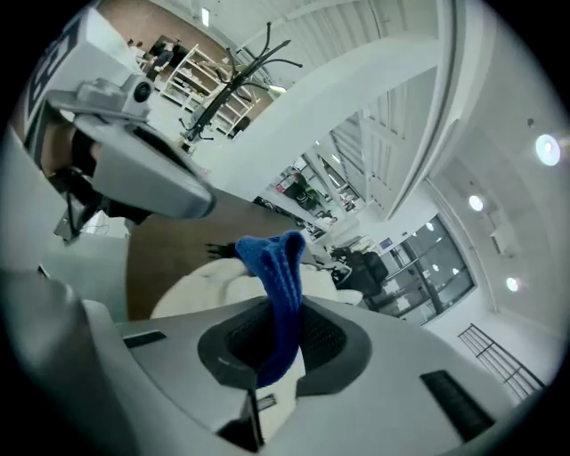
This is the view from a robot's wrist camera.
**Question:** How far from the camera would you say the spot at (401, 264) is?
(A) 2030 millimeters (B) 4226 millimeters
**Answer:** B

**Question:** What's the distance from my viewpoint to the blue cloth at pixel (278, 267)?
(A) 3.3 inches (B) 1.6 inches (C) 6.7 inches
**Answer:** A

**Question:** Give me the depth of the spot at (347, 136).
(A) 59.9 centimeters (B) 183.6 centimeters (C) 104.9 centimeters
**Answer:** C

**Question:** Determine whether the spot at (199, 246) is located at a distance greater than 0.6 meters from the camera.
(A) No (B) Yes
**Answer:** A

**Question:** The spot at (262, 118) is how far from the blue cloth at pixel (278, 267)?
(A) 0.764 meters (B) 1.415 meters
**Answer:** A

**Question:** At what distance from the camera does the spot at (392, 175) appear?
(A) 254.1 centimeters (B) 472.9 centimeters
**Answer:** A

